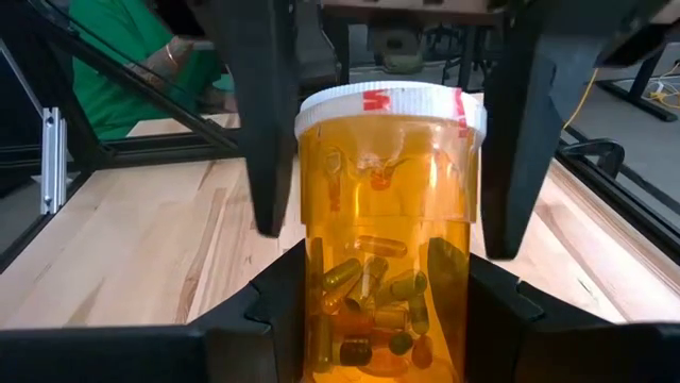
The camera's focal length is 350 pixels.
Q: I need the actual distance from point 292,307 to point 49,239, not the on-screen one. (Unit: inches) No need to be exact.
A: 20 inches.
Q: Camera distance of point 21,103? (Unit: inches) No need to be exact.
A: 21 inches.
Q: Using depth, how far is point 55,147 from point 51,201? (Unit: inches) No need to be exact.
A: 3 inches.
Q: Work out whether point 49,239 or point 401,180 is the more distant one.
A: Point 49,239.
Q: Between point 51,201 and point 292,307, which is at greater depth?
A: Point 51,201.
Q: Point 231,159 and point 401,180: distance? (Unit: inches) No need to be exact.
A: 21 inches.
